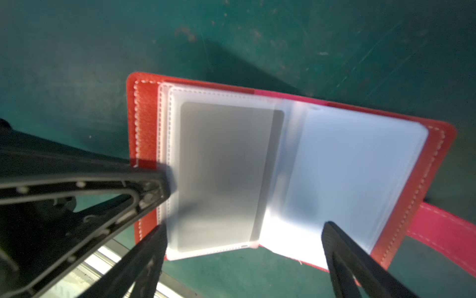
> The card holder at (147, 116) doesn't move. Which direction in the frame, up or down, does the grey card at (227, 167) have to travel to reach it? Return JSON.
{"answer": "up"}
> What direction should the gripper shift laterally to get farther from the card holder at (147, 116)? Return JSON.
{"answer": "right"}
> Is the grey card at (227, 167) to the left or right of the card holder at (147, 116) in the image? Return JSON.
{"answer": "right"}
